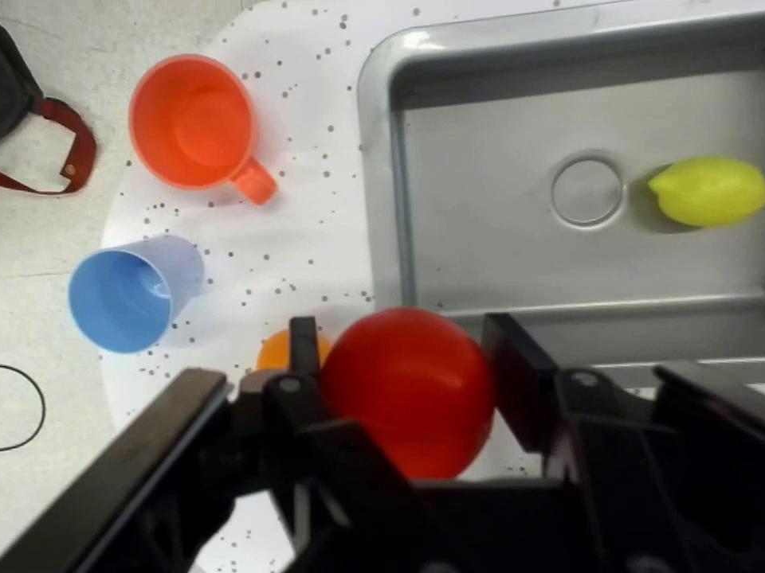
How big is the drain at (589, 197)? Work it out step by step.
Real size ≈ 3.7 cm
Edge pixels: (570, 164), (602, 220)
Apparent size = √((602 - 570)² + (220 - 164)²) = 64 px
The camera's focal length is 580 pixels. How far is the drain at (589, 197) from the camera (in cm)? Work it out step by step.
Distance from the camera = focal length · real size / apparent size = 580 · 3.7 / 64 = 33.5 cm
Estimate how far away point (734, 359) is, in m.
0.28
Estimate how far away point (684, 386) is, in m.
0.12
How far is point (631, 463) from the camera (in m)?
0.09
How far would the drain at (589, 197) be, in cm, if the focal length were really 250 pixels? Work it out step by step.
Distance from the camera = focal length · real size / apparent size = 250 · 3.7 / 64 = 14.5 cm
